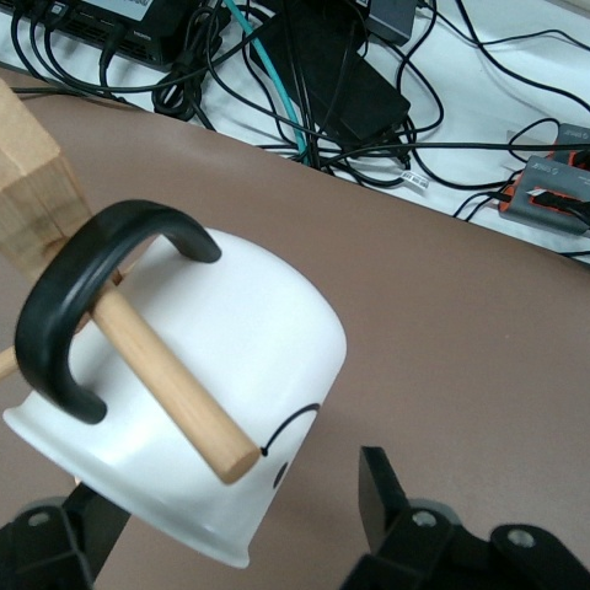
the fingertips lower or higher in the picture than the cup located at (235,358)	lower
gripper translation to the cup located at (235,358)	1 mm to the left, 49 mm up, 26 mm back
